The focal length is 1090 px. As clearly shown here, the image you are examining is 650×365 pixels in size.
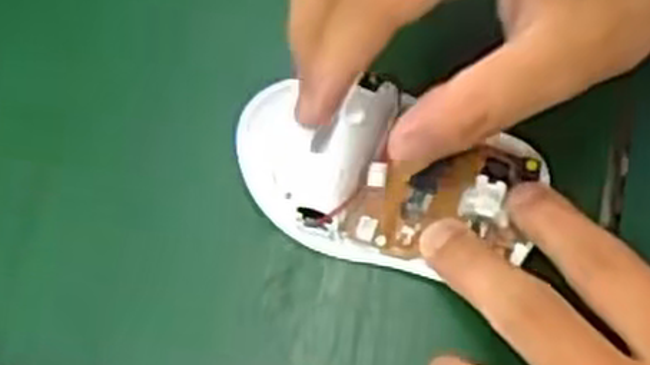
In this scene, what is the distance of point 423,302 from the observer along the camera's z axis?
1.095 ft

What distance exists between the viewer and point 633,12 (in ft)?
0.982

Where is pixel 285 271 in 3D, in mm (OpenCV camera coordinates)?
(-12, 28, 341)

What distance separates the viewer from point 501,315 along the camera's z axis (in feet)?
0.972

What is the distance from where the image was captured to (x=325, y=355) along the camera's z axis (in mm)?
330

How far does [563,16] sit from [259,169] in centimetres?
10.8

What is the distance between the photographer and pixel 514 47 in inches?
11.72

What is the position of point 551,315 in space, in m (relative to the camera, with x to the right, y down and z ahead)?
(0.062, 0.036, 0.292)

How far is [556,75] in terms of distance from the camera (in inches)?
11.79

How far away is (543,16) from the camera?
0.966ft

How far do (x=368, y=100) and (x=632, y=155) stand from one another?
0.089 m

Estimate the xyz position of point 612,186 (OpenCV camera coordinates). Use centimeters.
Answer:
(9.4, 0.1, 35.3)

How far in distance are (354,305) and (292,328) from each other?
0.020 m

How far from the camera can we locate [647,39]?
305 millimetres

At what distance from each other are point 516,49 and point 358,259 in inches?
3.34

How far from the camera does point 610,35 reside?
300mm
